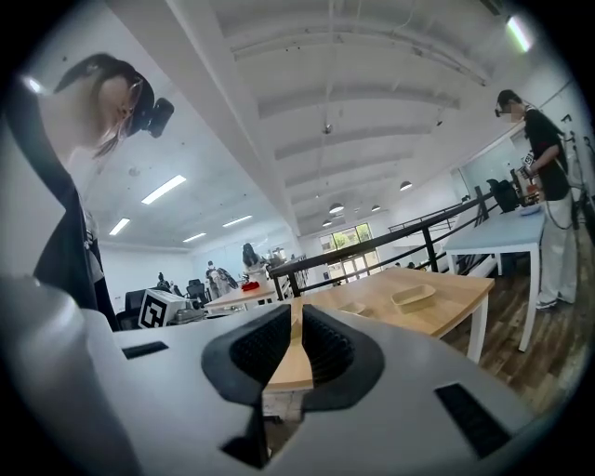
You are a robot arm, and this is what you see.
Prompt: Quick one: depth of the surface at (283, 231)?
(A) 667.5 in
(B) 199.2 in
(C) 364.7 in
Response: (B)

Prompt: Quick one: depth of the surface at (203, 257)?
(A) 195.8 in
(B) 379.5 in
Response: (A)

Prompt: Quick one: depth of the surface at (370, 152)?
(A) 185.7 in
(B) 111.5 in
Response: (B)

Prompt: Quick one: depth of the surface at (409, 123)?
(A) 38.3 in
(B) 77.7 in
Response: (B)

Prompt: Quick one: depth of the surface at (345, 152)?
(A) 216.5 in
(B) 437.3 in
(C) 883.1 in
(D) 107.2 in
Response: (D)

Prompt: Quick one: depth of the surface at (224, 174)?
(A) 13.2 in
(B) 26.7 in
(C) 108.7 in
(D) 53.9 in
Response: (C)

